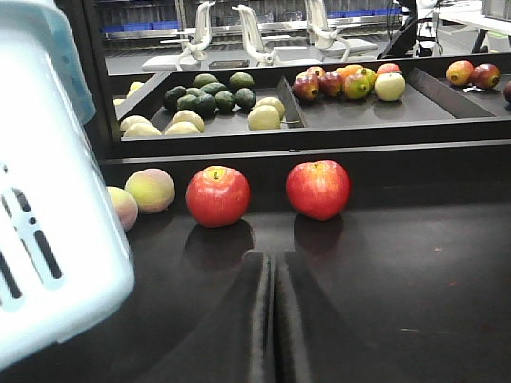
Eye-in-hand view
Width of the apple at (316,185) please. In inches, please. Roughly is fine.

Around 4 in, I'd say.

